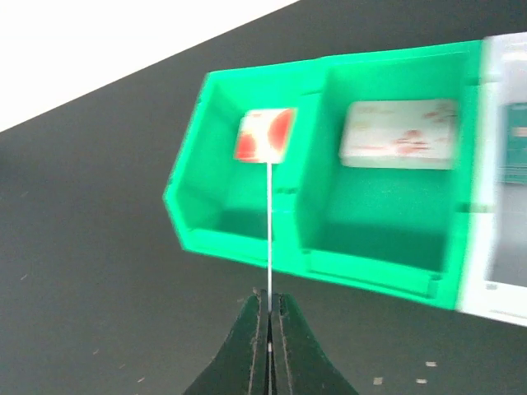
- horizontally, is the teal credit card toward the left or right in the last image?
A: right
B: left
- A: right
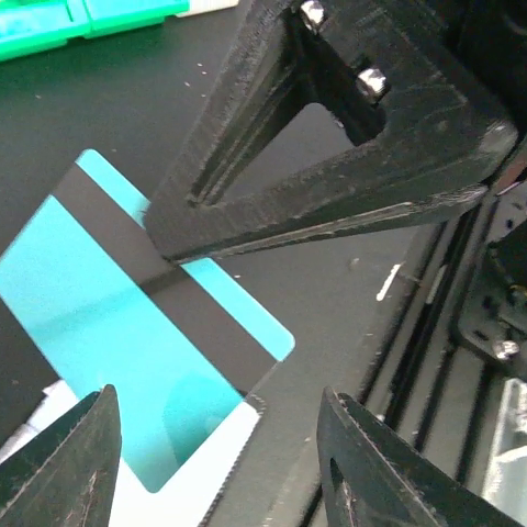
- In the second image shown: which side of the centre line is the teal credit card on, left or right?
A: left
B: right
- A: left
